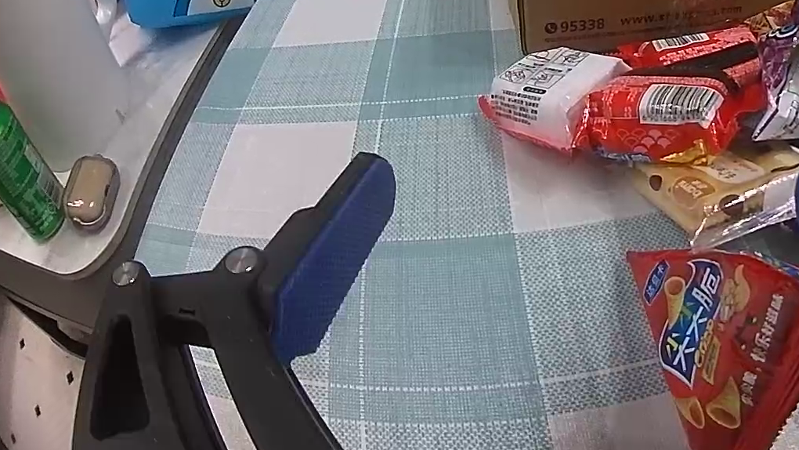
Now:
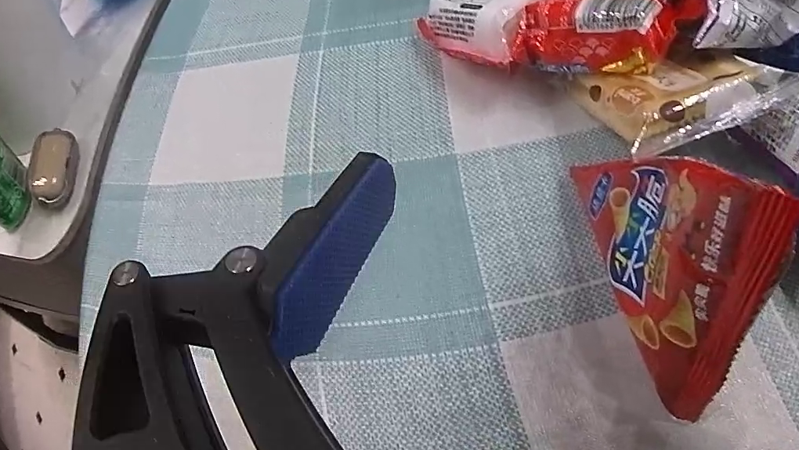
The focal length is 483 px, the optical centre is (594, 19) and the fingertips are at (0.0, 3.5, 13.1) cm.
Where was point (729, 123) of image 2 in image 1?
[785, 216]
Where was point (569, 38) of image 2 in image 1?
[632, 128]
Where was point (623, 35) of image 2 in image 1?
[685, 128]
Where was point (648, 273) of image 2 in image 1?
[699, 359]
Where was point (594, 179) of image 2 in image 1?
[651, 266]
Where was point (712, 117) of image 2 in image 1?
[769, 210]
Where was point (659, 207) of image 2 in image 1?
[713, 298]
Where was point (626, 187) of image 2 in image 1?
[681, 277]
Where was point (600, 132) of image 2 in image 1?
[657, 217]
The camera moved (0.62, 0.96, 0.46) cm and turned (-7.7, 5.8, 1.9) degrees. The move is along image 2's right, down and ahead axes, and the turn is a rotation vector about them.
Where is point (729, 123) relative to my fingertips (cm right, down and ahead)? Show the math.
Same point in image 1: (785, 216)
Lens distortion: too large to triangulate
Estimated depth ≈ 14.7 cm
Right of the camera ≈ 4.3 cm
Down from the camera ≈ 3.3 cm
From the fingertips = (right, down, depth) - fingertips = (4.3, 3.3, 14.7) - (0.0, 3.5, 13.1) = (4.3, -0.2, 1.6) cm
Between the fingers? no
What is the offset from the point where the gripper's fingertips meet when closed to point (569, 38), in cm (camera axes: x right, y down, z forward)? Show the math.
Same point in image 1: (632, 128)
Lens distortion: too large to triangulate
Estimated depth ≈ 17.8 cm
Right of the camera = (x - centre x) × depth / focal length = (569 - 594) × 17.8 / 483 = -0.9 cm
Down from the camera = (y - centre y) × depth / focal length = (38 - 19) × 17.8 / 483 = 0.7 cm
From the fingertips = (right, down, depth) - fingertips = (-0.9, 0.7, 17.8) - (0.0, 3.5, 13.1) = (-0.9, -2.8, 4.7) cm
Between the fingers? no
